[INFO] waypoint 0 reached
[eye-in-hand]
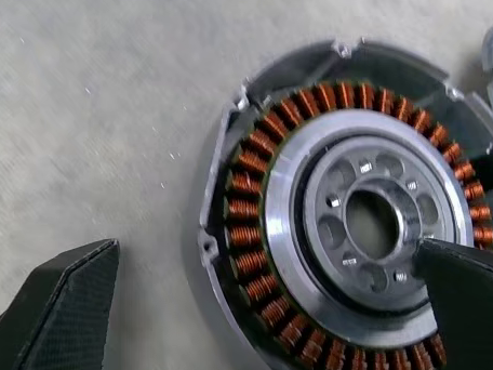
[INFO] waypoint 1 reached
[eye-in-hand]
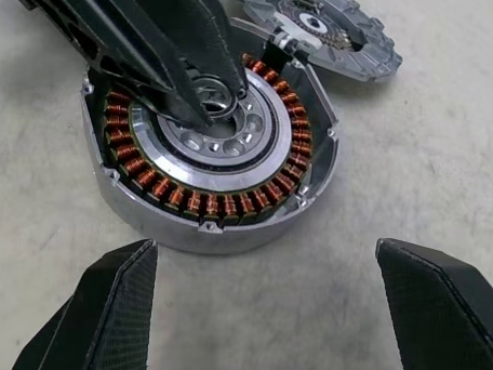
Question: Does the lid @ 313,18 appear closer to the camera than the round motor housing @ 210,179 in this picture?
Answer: no

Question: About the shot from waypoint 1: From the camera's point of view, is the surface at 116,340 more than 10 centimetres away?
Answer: no

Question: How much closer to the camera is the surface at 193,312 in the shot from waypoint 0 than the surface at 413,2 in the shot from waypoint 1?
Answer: 14.9 centimetres

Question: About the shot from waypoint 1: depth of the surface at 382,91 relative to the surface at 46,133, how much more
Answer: 5.6 centimetres

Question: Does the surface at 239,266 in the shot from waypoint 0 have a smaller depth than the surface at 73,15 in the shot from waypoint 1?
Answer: yes

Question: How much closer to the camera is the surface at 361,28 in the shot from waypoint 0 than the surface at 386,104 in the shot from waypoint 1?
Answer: 5.9 centimetres

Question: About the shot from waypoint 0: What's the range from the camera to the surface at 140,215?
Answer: 10.3 centimetres

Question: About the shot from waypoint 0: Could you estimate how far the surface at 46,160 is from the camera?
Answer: 9.9 centimetres

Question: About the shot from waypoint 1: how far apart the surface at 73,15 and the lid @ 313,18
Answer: 11.7 centimetres

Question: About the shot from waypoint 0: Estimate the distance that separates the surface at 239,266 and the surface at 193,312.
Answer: 2.0 centimetres

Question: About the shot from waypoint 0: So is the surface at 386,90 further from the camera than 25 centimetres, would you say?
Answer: no

